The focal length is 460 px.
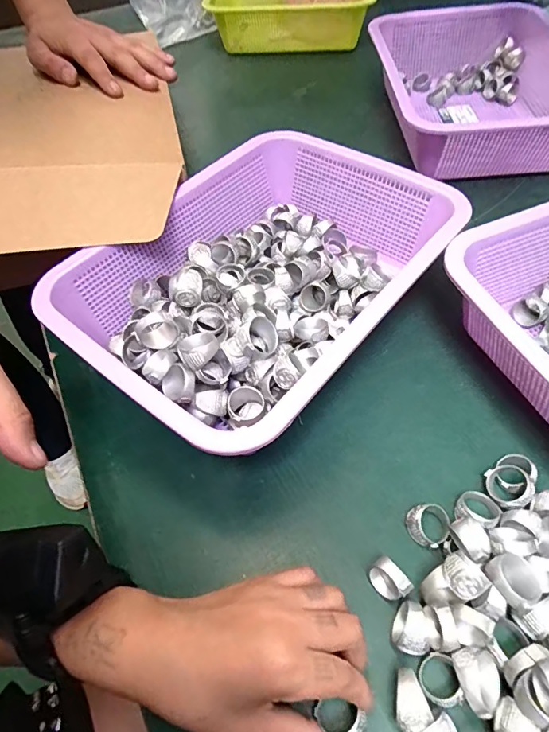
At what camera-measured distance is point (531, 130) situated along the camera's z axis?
1.518 feet

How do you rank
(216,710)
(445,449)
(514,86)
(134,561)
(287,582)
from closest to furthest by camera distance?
(216,710) → (287,582) → (134,561) → (445,449) → (514,86)

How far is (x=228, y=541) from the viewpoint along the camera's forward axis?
12.04 inches

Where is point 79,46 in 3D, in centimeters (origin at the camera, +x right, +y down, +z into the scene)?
(-20.6, -33.8, 48.5)

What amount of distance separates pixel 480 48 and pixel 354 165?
1.196ft

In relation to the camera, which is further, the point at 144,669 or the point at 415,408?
the point at 415,408

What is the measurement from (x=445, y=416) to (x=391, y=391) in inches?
1.79

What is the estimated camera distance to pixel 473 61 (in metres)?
0.632

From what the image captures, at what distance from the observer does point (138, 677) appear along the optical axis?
0.212m

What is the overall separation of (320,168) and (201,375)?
27.0 centimetres

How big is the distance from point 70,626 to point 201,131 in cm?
64.4

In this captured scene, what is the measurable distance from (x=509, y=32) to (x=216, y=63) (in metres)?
0.445

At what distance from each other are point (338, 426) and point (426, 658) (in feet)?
0.511

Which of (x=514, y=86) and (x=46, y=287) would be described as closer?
(x=46, y=287)

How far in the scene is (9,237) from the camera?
0.353 meters

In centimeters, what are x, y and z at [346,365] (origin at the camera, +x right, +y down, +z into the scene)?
(6.0, 0.0, 38.5)

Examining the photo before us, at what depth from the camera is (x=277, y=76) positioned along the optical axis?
2.326 feet

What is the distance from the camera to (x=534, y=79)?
59.1 centimetres

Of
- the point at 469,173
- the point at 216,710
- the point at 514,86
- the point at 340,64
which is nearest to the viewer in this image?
the point at 216,710

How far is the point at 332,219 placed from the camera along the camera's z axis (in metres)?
0.456

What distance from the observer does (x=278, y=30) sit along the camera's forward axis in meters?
0.779

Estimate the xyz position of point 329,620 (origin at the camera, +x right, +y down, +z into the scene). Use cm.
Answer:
(2.7, 12.6, 22.7)
